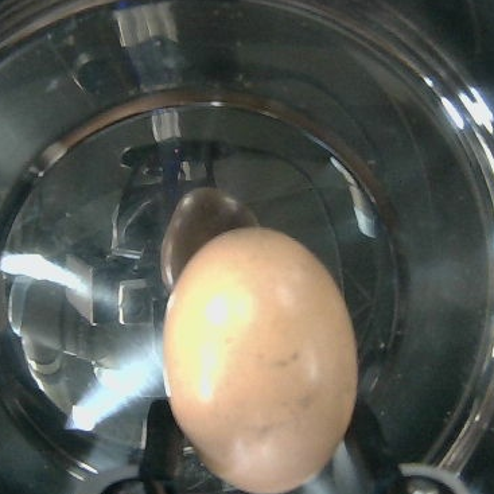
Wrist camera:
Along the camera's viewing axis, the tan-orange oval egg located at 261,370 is 127 mm out.
